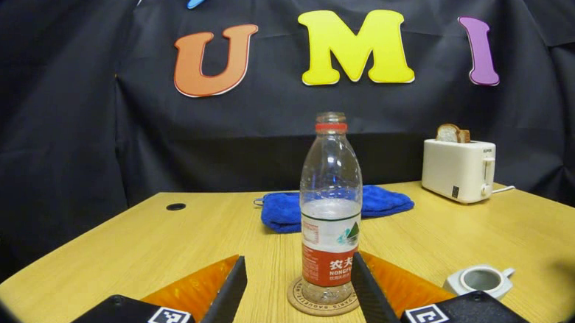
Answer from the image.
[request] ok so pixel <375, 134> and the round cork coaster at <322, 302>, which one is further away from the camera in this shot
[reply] pixel <375, 134>
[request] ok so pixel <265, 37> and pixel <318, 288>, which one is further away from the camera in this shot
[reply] pixel <265, 37>
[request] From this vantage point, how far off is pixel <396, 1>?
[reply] It's about 54.6 cm away.
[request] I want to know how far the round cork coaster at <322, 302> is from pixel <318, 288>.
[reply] Approximately 2.2 cm.
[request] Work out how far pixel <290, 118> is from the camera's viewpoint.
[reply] The camera is 61.9 cm from pixel <290, 118>.
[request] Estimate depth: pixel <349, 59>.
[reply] That's 58.6 cm.
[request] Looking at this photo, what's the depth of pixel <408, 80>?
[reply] 57.8 cm from the camera.
